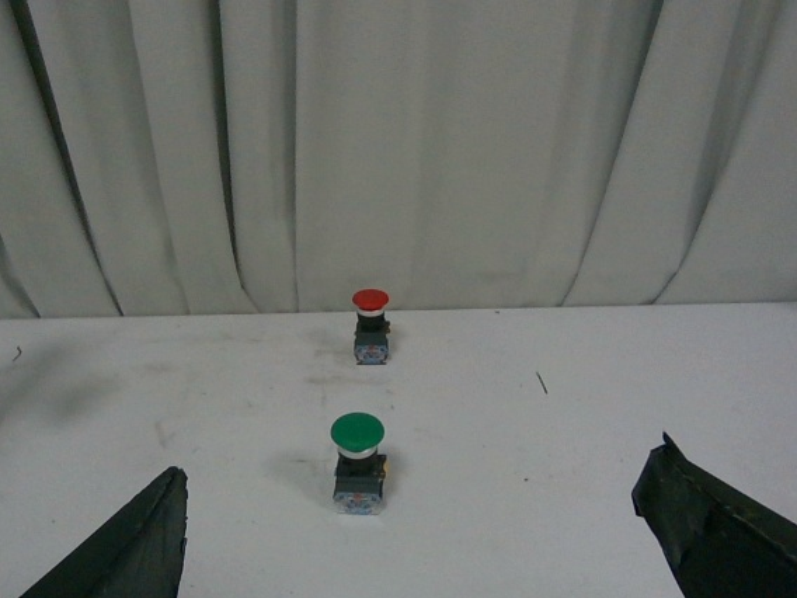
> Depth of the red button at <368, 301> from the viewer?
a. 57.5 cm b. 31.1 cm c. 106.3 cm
a. 57.5 cm
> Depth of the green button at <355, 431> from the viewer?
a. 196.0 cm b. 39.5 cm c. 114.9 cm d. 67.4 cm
b. 39.5 cm
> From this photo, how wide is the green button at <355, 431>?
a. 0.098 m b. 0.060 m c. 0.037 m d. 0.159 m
c. 0.037 m
